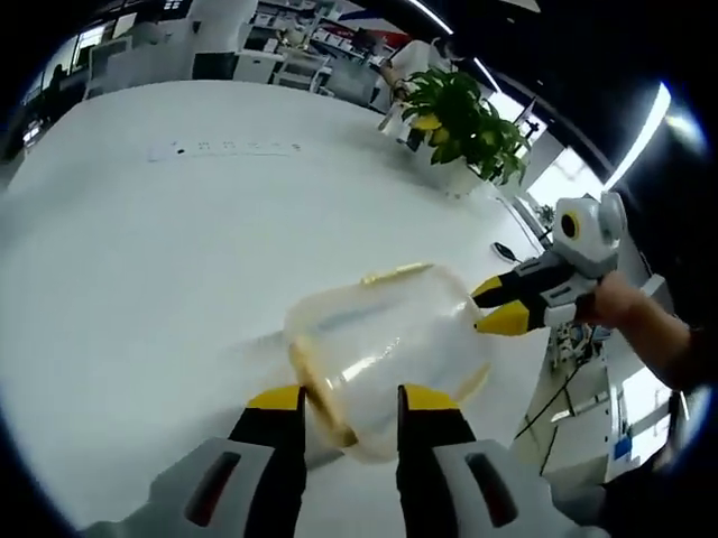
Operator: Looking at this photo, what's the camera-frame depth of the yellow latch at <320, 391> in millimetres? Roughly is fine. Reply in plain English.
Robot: The camera is 100mm from the yellow latch at <320, 391>.
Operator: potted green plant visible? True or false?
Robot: True
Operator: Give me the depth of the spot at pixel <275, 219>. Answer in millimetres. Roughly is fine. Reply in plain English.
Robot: Approximately 255mm.
